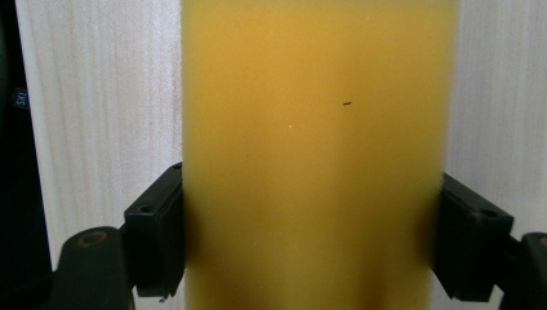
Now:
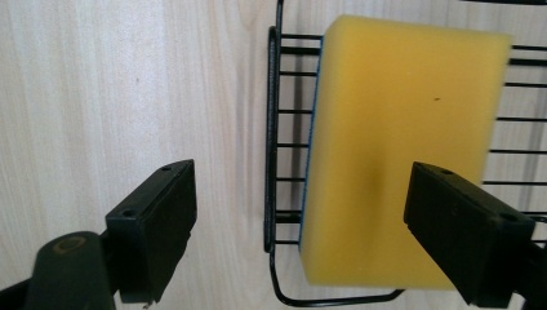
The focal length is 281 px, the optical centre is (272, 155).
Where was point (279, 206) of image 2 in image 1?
out of view
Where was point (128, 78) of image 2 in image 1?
out of view
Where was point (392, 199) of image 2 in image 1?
out of view
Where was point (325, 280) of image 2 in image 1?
out of view
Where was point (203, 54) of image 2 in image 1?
out of view
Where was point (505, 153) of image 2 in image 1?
out of view
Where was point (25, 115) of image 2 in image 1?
out of view
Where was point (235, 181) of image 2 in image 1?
out of view
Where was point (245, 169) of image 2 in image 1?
out of view
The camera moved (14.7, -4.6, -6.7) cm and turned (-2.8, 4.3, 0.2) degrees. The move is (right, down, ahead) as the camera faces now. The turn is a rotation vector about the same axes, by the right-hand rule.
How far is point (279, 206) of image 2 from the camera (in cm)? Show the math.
In image 1: out of view, so can't triangulate
Depth by eye ≈ 18.2 cm
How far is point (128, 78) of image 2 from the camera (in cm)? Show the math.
In image 1: out of view, so can't triangulate
Depth by eye ≈ 16.3 cm
